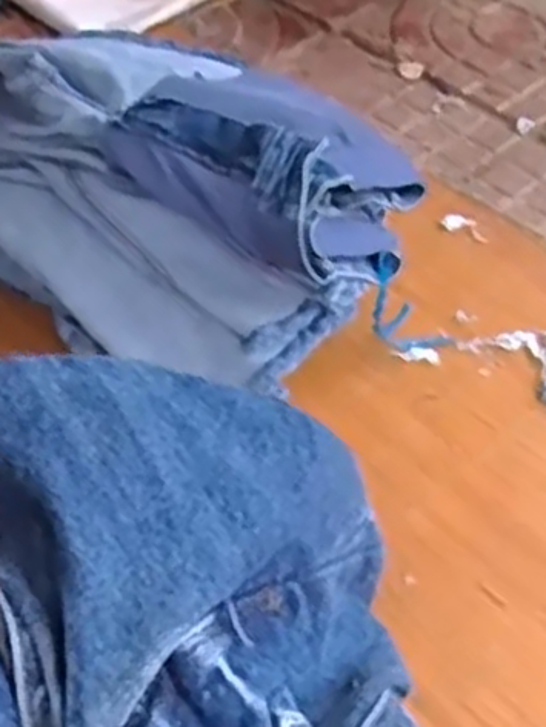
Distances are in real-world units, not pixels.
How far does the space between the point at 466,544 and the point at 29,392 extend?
1.960 ft

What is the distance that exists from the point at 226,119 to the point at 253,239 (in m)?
0.116

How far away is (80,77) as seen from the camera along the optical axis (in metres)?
0.928

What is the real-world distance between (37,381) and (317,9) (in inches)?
52.11

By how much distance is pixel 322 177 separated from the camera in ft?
2.736

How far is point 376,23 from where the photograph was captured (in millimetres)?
1453

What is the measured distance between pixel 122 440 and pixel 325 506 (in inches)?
2.59

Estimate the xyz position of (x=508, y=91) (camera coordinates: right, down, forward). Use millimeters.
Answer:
(294, -342, 1322)

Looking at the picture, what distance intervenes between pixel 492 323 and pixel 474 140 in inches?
13.21

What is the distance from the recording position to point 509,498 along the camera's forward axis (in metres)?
0.856

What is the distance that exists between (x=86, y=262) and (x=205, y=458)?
0.664 meters

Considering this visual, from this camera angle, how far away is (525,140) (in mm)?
1248

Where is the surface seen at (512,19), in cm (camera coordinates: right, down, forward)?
(33.2, -48.0, 146.9)

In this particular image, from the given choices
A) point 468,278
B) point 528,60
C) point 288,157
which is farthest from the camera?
point 528,60

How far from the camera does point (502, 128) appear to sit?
1261 millimetres

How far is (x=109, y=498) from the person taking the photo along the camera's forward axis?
0.262 metres

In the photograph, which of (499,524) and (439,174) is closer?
(499,524)

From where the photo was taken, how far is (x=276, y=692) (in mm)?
278

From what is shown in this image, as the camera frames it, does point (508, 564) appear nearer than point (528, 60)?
Yes

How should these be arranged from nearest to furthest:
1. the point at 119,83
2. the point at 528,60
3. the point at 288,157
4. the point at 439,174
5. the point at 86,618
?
the point at 86,618 < the point at 288,157 < the point at 119,83 < the point at 439,174 < the point at 528,60

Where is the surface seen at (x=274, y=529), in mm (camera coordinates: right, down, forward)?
(0, 46, 279)

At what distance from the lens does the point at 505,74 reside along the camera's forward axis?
1.350 meters

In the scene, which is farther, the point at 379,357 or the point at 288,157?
the point at 379,357
